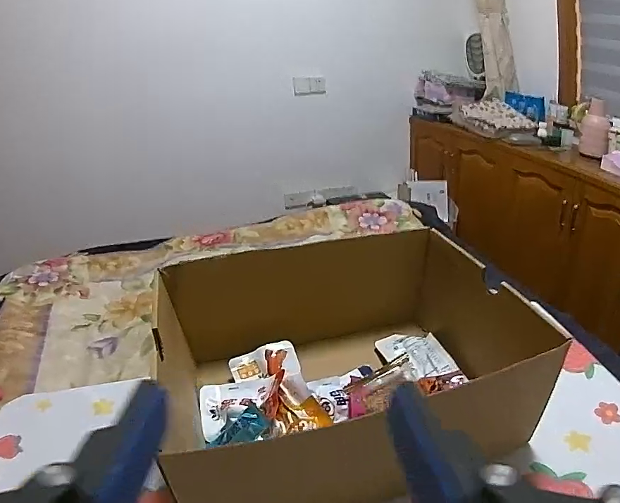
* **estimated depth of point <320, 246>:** 45 cm.
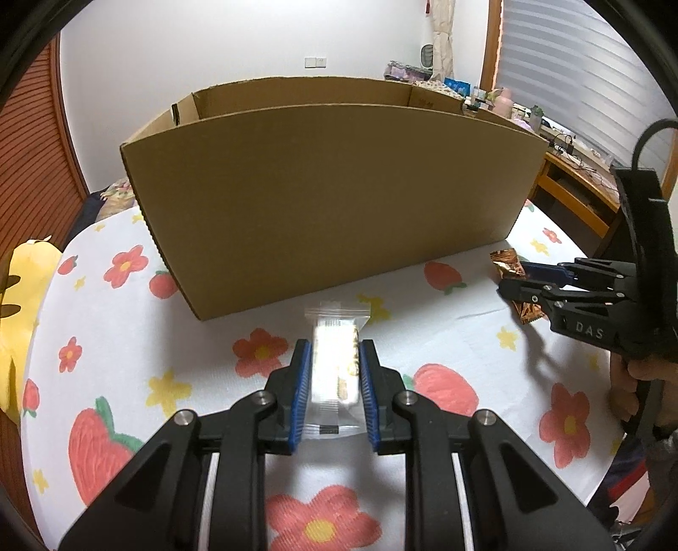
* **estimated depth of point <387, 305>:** 18 cm.
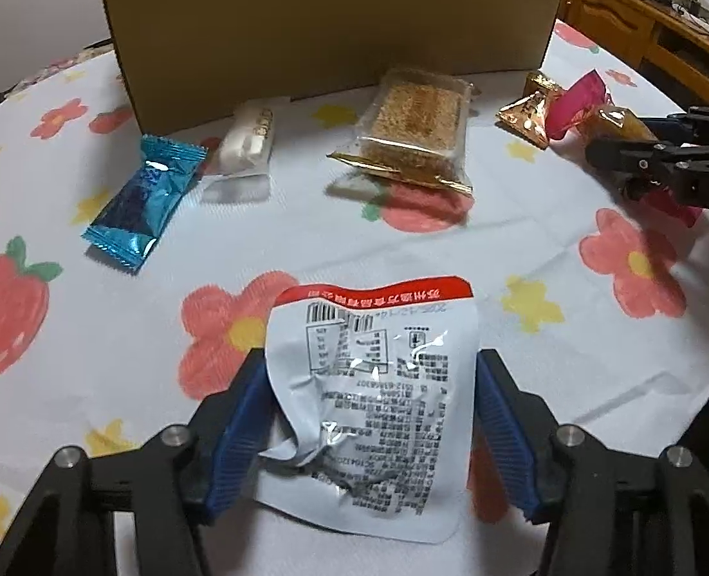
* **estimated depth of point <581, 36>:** 35 cm.
